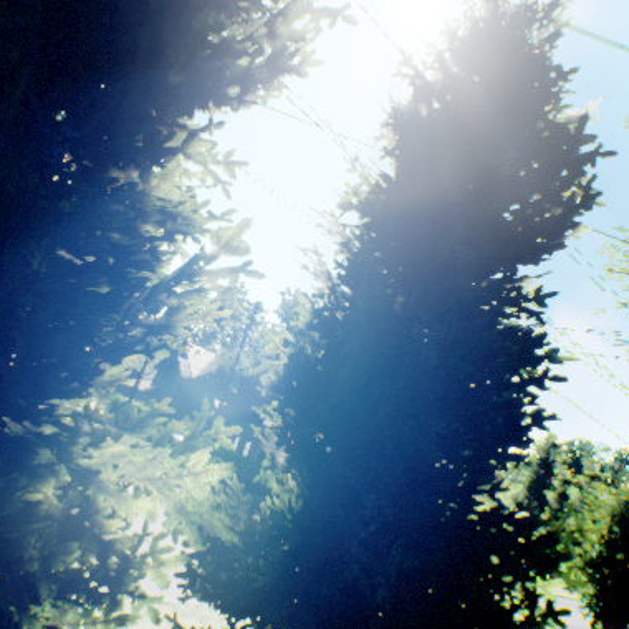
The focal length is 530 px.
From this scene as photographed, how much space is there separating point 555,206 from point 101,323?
636 cm

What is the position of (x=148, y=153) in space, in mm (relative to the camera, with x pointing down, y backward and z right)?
(-1382, -4366, -1425)

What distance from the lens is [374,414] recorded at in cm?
693

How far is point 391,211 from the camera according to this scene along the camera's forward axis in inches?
318

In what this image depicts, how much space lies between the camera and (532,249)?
818cm

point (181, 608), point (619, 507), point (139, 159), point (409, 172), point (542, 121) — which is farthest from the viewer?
point (619, 507)

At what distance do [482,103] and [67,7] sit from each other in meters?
6.15

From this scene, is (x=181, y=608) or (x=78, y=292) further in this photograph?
(x=181, y=608)

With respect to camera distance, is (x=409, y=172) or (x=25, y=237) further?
(x=409, y=172)

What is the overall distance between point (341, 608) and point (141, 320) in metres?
4.02

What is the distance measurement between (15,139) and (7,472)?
2.57 meters

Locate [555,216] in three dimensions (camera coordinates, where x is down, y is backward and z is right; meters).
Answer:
(-1.39, -7.64, 3.34)

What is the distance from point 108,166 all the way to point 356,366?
389 cm

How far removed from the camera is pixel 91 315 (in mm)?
3743

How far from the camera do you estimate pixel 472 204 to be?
7616 millimetres

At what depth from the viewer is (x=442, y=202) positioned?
727cm

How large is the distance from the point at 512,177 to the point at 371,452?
424 centimetres

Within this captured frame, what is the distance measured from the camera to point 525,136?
294 inches

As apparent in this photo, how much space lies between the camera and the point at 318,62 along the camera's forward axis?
537 cm

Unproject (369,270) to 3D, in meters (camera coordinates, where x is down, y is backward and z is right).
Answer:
(-0.61, -7.27, 0.74)

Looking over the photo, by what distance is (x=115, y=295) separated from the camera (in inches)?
164

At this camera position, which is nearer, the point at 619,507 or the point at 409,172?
the point at 409,172

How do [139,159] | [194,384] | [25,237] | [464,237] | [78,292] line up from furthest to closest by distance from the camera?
[194,384] → [464,237] → [139,159] → [78,292] → [25,237]
